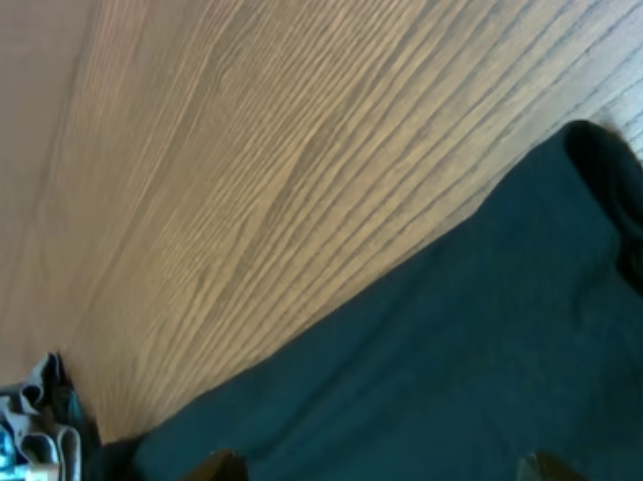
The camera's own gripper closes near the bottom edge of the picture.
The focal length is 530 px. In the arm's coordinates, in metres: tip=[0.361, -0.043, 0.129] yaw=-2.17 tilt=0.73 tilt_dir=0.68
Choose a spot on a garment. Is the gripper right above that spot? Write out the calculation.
Garment: at (554, 339)
Spot straight below the gripper: (618, 313)
Offset right in the picture: about -0.023 m
Offset up in the picture: about -0.016 m
Picture right, in the arm's axes = (cos(yaw), sin(yaw)) = (cos(-2.17), sin(-2.17)) = (-0.564, -0.826)
Picture up, in the arm's axes = (-sin(yaw), cos(yaw)) = (0.826, -0.564)
Move = offset right * picture right + offset up * picture up = -0.023 * (-0.564, -0.826) + (-0.016) * (0.826, -0.564) = (0.000, 0.028) m
Target = tip + move = (0.361, -0.043) + (0.000, 0.028) = (0.361, -0.015) m
Distance to move = sqrt(0.000^2 + 0.028^2) = 0.028 m
Lined up (within 0.02 m)? 0.028 >= 0.02, so no
